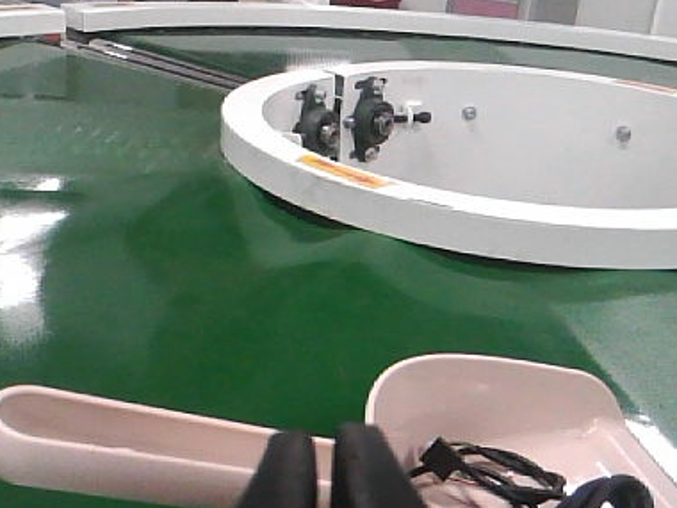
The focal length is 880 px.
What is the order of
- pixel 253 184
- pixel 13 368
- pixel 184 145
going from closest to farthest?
1. pixel 13 368
2. pixel 253 184
3. pixel 184 145

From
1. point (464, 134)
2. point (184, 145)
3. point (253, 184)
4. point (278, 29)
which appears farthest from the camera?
point (278, 29)

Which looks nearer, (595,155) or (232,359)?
(232,359)

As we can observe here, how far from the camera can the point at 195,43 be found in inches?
54.90

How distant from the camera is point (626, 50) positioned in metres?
1.597

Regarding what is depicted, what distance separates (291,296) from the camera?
0.551 metres

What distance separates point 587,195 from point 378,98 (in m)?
0.298

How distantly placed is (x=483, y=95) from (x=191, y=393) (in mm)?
808

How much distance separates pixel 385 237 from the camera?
25.71 inches

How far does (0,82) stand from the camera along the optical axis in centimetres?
101.9

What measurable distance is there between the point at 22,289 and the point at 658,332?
0.388m

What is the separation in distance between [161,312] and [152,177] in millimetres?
251

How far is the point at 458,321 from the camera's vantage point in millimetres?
537

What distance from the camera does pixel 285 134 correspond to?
36.90 inches

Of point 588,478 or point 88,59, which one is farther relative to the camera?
point 88,59

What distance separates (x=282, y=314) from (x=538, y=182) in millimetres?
703

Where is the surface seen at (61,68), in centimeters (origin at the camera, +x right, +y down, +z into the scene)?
(-35.4, -23.7, 112.4)

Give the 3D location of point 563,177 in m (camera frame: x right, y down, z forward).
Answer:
(0.291, -0.099, 1.146)

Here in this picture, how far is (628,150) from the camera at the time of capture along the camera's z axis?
1.113 m

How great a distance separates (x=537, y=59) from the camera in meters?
1.508

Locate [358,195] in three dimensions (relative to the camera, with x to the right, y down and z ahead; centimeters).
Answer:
(1.4, -4.3, 64.6)

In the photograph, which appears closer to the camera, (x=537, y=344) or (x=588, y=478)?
(x=588, y=478)

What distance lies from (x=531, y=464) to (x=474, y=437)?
0.028 m
